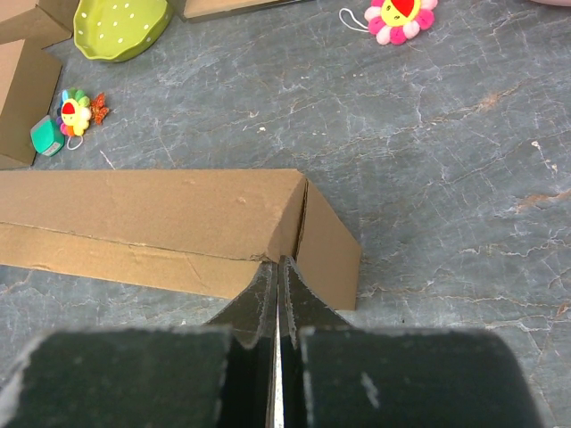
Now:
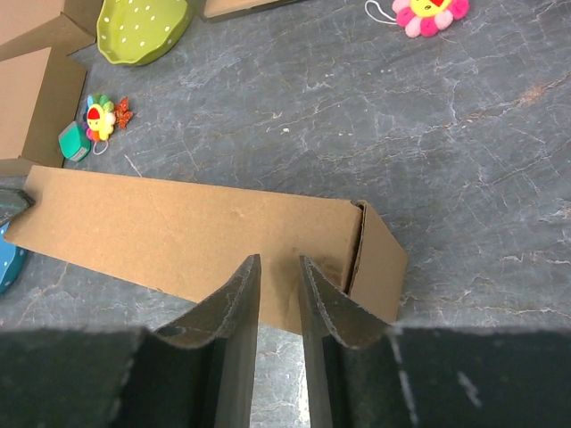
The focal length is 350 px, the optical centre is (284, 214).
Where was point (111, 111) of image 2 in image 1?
[87, 106]
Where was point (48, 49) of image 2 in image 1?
[21, 42]
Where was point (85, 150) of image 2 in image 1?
[58, 145]
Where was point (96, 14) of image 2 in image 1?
[73, 9]
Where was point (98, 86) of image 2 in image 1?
[74, 81]
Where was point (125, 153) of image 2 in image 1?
[100, 149]
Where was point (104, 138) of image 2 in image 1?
[79, 133]
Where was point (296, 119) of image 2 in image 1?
[272, 119]
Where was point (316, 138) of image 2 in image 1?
[291, 137]
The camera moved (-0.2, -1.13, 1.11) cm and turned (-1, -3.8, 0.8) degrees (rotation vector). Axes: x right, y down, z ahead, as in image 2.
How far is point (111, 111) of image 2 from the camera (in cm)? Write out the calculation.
In image 1: (87, 106)
Lens distortion: small
With the camera's turn undone = (87, 106) rotated by (1, 3.8, -0.8) degrees = (114, 106)
Disparity in y = 106 − 111 = -5 px, too small to triangulate
Depth by eye ≈ 50.7 cm
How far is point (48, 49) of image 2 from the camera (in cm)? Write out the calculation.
In image 1: (21, 42)
Lens distortion: small
With the camera's turn undone = (21, 42) rotated by (1, 3.8, -0.8) degrees = (51, 46)
Disparity in x = 51 − 48 = 3 px, too small to triangulate
Depth by eye ≈ 52.9 cm
